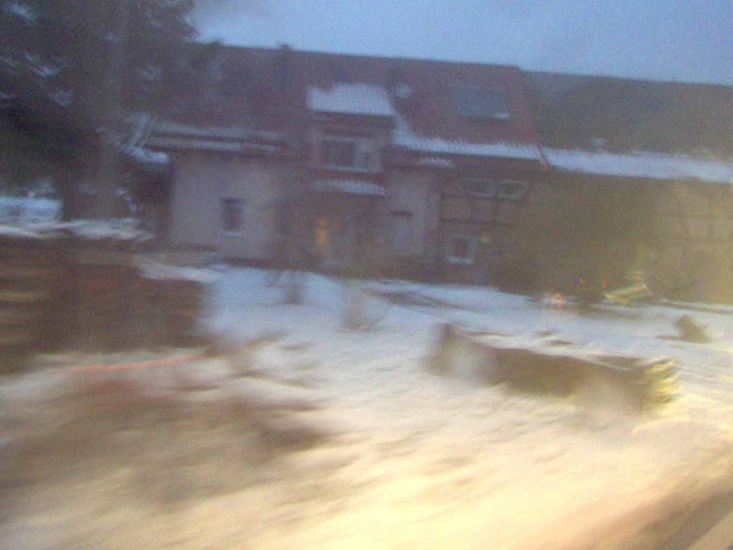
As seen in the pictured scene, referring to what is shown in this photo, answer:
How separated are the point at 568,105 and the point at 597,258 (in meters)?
15.2

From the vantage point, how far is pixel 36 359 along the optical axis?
282 inches

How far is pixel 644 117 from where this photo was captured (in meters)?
27.0

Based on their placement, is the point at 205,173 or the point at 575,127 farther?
the point at 575,127

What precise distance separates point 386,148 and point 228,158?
19.4 ft

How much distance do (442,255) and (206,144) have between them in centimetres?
957

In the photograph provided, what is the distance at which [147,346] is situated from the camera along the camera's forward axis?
7.94 meters

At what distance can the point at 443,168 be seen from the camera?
2372 centimetres

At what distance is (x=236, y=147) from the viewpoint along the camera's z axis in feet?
72.9

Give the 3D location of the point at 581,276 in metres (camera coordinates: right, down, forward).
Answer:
(4.81, 0.01, 14.95)

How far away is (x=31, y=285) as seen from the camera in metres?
6.88

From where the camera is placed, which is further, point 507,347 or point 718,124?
point 718,124

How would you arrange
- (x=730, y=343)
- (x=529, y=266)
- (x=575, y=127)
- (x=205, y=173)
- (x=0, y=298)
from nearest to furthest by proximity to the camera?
(x=0, y=298)
(x=730, y=343)
(x=529, y=266)
(x=205, y=173)
(x=575, y=127)

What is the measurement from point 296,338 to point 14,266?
3.90 m

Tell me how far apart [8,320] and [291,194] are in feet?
21.5

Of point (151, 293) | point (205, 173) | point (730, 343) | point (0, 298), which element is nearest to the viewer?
point (0, 298)

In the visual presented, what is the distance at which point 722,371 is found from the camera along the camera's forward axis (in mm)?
8520

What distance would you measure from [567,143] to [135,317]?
21.1m

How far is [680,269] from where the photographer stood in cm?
2479

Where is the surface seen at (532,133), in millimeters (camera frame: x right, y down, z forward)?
(6378, -5316, 25257)

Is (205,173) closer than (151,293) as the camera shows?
No

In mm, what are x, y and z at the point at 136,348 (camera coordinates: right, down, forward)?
(-2990, 924, 7821)

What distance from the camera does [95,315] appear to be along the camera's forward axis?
8.16 m
